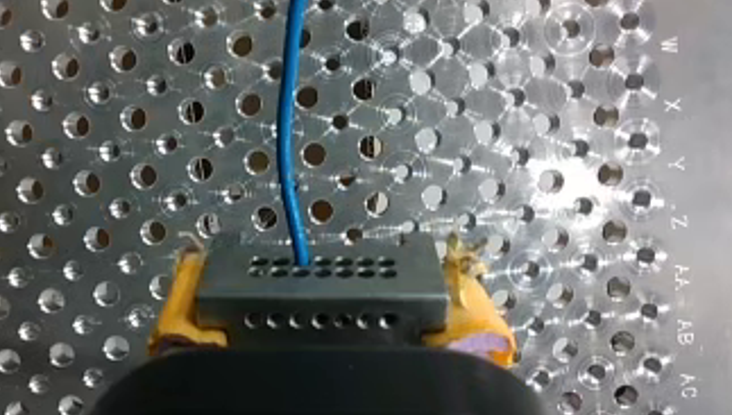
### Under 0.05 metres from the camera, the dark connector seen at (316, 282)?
No.

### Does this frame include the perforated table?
Yes.

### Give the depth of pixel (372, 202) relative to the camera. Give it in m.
About 0.240 metres.

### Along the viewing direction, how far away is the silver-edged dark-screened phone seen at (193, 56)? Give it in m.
No silver-edged dark-screened phone in this image.

